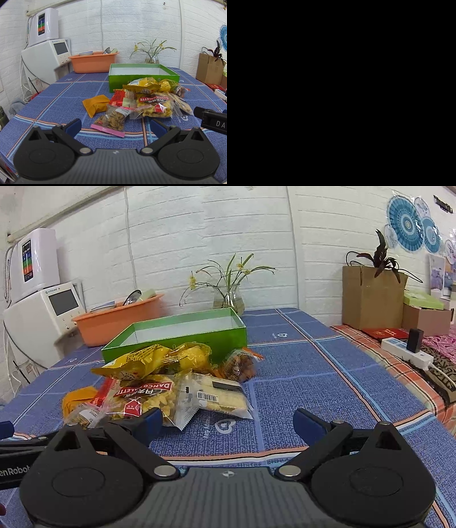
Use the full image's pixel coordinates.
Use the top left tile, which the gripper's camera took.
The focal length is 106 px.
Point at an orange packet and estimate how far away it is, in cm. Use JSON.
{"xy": [96, 105], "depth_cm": 28.4}
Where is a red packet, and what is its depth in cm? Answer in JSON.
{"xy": [120, 97], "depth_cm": 30.6}
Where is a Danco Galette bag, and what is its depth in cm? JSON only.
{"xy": [154, 106], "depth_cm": 22.4}
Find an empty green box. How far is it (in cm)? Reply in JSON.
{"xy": [120, 81], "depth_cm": 37.5}
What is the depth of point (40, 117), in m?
0.264
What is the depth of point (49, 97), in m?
0.384
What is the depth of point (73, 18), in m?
0.694
